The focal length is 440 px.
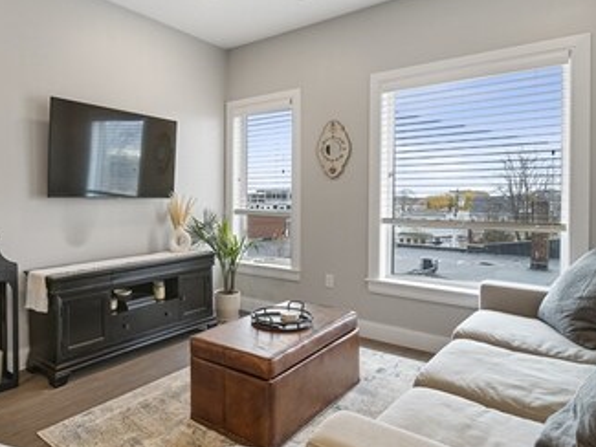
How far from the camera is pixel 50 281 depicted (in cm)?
254

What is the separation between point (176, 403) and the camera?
246 centimetres

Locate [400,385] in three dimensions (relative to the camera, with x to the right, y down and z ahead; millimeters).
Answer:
(552, 957, 2950)

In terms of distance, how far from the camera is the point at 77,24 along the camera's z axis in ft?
9.76

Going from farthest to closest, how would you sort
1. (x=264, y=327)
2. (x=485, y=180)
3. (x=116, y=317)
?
(x=485, y=180) > (x=116, y=317) > (x=264, y=327)

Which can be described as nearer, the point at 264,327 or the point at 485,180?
the point at 264,327

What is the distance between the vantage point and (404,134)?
381cm

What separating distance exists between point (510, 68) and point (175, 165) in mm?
2653

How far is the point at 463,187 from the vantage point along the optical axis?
3644 millimetres

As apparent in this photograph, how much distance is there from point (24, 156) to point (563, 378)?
310 centimetres

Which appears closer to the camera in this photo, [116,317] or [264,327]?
[264,327]

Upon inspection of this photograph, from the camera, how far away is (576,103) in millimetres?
3234

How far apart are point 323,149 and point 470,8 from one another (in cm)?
147

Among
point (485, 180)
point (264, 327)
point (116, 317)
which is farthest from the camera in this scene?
point (485, 180)

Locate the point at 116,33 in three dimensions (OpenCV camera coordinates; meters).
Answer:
(-1.50, -1.57, 3.30)

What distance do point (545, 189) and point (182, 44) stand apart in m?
3.11

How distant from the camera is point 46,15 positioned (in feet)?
9.00

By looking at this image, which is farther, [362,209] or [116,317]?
[362,209]

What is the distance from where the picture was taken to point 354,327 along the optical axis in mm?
2818

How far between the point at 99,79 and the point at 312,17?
1.93 m

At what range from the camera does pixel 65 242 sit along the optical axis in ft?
9.91

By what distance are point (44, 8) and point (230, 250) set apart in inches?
99.0

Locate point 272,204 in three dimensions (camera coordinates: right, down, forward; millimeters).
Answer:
(-313, -207, 4503)
